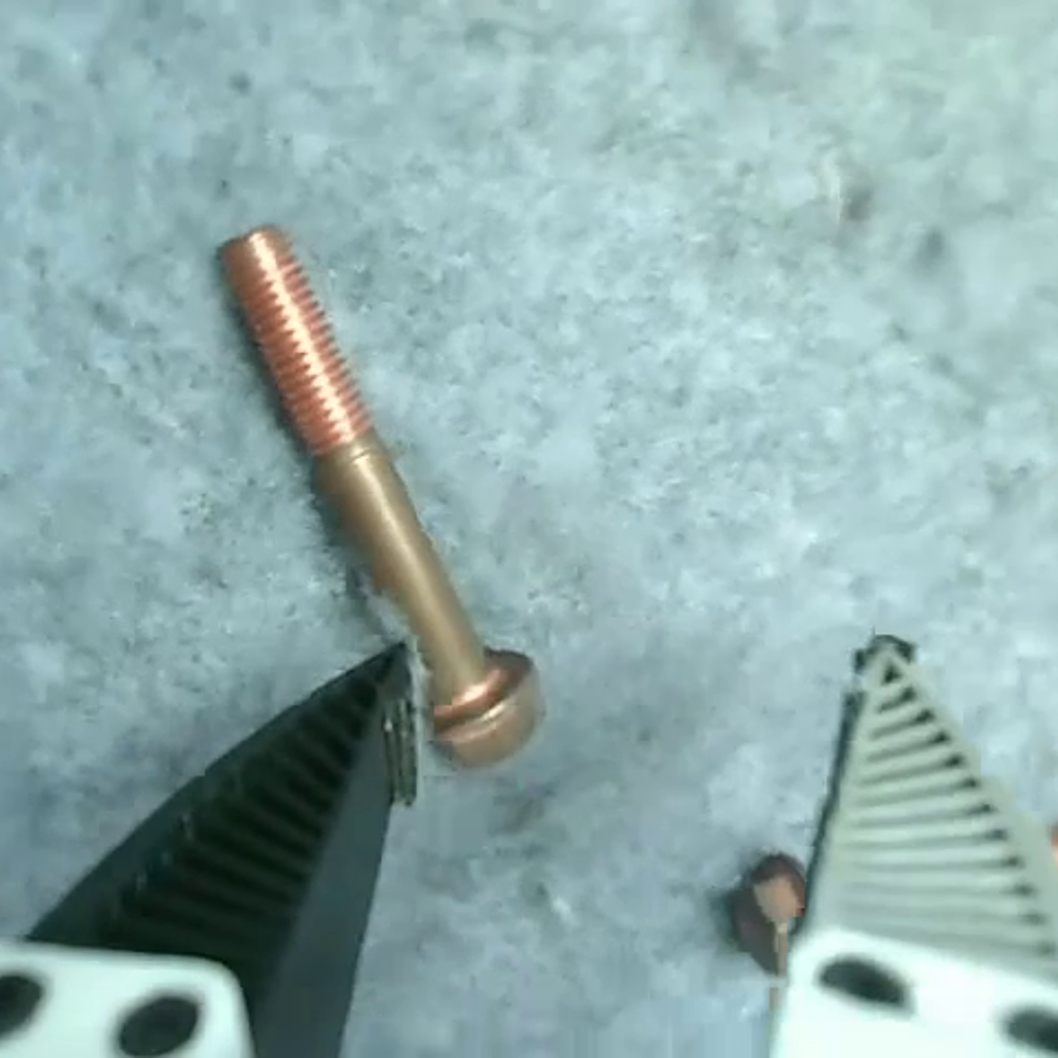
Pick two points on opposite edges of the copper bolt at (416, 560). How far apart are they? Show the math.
Physical size ≈ 7.5 cm
Edge pixels: (262, 229), (507, 755)
Size in the image = √((507 - 262)² + (755 - 229)²) = 580 px
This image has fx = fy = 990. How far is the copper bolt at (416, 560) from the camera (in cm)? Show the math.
Distance from the camera = focal length · physical size / size in the image = 990 · 7.5 / 580 = 12.8 cm
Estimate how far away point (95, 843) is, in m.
0.143
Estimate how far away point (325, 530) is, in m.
0.136
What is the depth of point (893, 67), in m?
0.133
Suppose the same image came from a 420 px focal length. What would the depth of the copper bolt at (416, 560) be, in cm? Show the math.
Distance from the camera = focal length · physical size / size in the image = 420 · 7.5 / 580 = 5.4 cm
